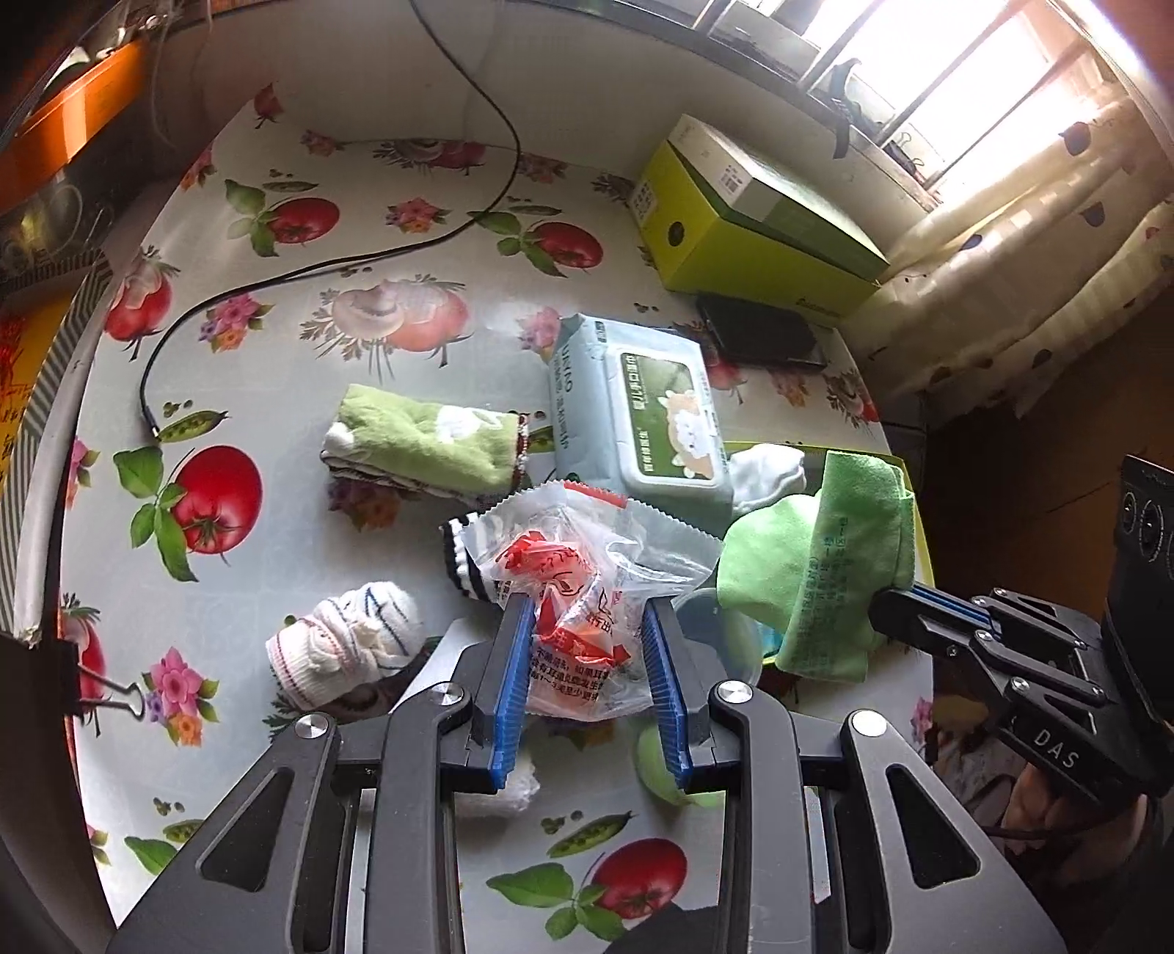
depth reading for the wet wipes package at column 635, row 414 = 24.2 cm
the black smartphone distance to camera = 40.3 cm
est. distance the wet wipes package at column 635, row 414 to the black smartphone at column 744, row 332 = 23.6 cm
